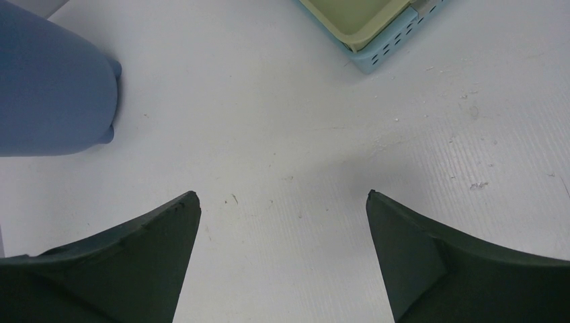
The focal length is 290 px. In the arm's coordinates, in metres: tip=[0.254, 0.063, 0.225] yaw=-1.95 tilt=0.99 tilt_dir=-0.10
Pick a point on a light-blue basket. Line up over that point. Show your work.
Light-blue basket: at (394, 29)
Where the gripper would land: (354, 187)
Offset right in the picture ~ 0.053 m
Offset up in the picture ~ 0.145 m
Picture right, in the arm's axes = (cos(yaw), sin(yaw)) = (cos(-1.95), sin(-1.95)) = (-0.370, -0.929)
Picture up, in the arm's axes = (-sin(yaw), cos(yaw)) = (0.929, -0.370)
Move = offset right * picture right + offset up * picture up = 0.053 * (-0.370, -0.929) + 0.145 * (0.929, -0.370) = (0.115, -0.103) m
New position = tip + move = (0.254, 0.063) + (0.115, -0.103) = (0.369, -0.040) m
Distance to move = sqrt(0.115**2 + (-0.103)**2) = 0.154 m
Lined up before the move (within 0.02 m)? 0.154 >= 0.02, so no
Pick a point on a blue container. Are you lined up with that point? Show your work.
Blue container: at (58, 74)
Where the gripper would land: (354, 187)
Offset right in the picture ~ -0.359 m
Offset up in the picture ~ 0.148 m
Picture right, in the arm's axes = (cos(yaw), sin(yaw)) = (cos(-1.95), sin(-1.95)) = (-0.370, -0.929)
Picture up, in the arm's axes = (-sin(yaw), cos(yaw)) = (0.929, -0.370)
Move = offset right * picture right + offset up * picture up = -0.359 * (-0.370, -0.929) + 0.148 * (0.929, -0.370) = (0.270, 0.279) m
New position = tip + move = (0.254, 0.063) + (0.270, 0.279) = (0.524, 0.342) m
Distance to move = sqrt(0.270**2 + 0.279**2) = 0.388 m
Lined up (within 0.02 m)? 0.388 >= 0.02, so no
